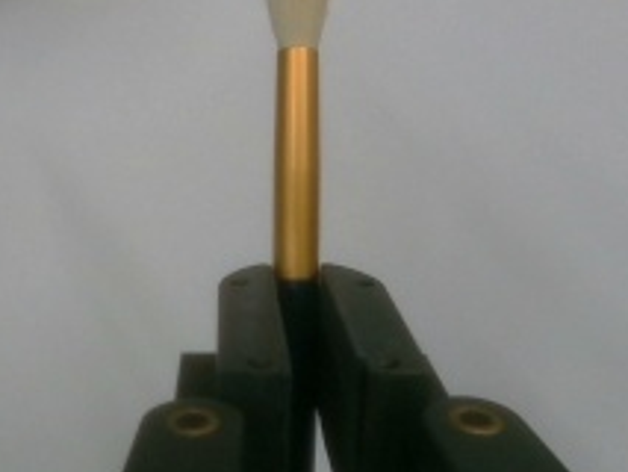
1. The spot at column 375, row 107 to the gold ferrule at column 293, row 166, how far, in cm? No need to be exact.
16 centimetres.
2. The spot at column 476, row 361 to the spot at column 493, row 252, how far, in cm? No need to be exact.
4 centimetres.
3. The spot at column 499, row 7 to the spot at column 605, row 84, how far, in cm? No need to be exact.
5 centimetres.
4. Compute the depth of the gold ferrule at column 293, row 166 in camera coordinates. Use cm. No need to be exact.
9 centimetres.
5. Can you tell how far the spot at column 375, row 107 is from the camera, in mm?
245 millimetres.
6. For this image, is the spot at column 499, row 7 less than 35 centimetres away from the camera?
Yep.
